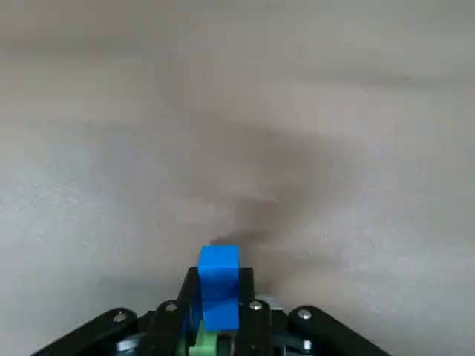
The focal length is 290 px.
Do you know how wide the blue magnetic cube seen at (x=218, y=265) is? No need to be exact. Use a full sentence.
Answer: The blue magnetic cube seen at (x=218, y=265) measures 2 cm across.
please estimate depth for the blue magnetic cube seen at (x=218, y=265)
No need to be exact. Use a full sentence.
Answer: In this image, the depth of the blue magnetic cube seen at (x=218, y=265) is roughly 14 cm.
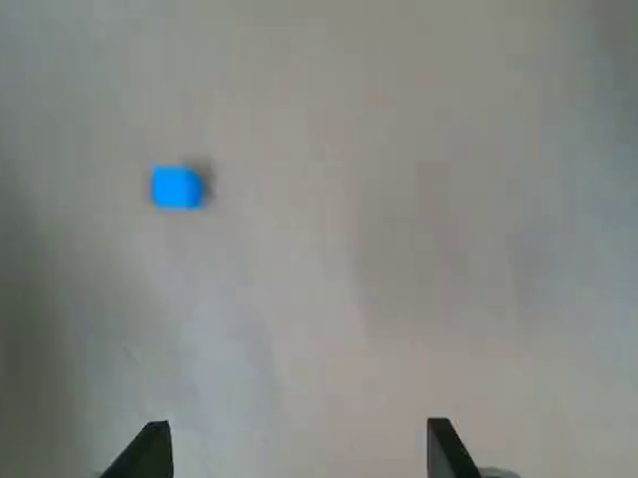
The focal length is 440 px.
Do you know how wide the small blue cube is? No need to be exact. Use a full sentence.
Answer: The small blue cube measures 3 cm across.
please estimate depth for the small blue cube
No need to be exact. Use a full sentence.
Answer: In this image, the depth of the small blue cube is roughly 24 cm.
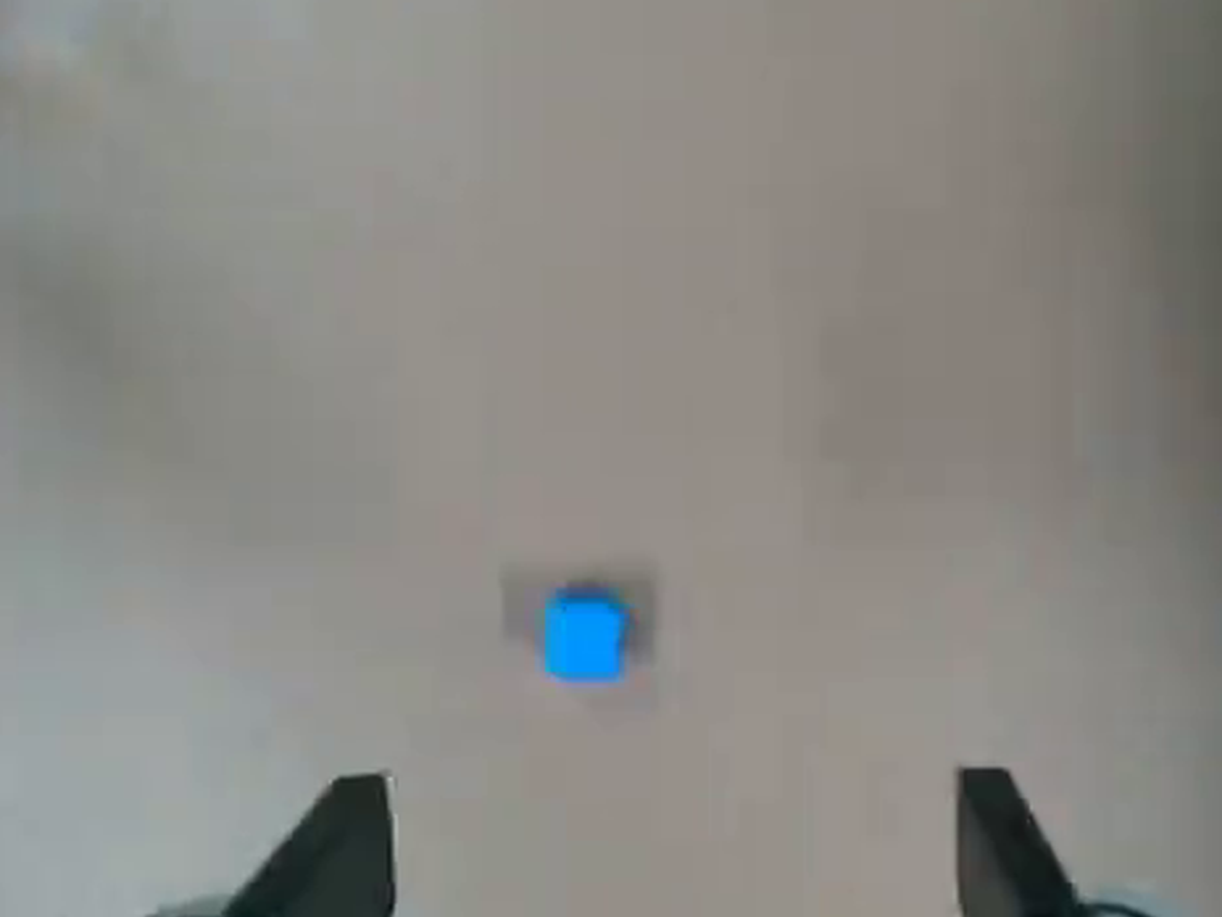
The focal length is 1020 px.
please estimate depth for the small blue cube
No need to be exact. Use a full sentence.
Answer: In this image, the depth of the small blue cube is roughly 30 cm.
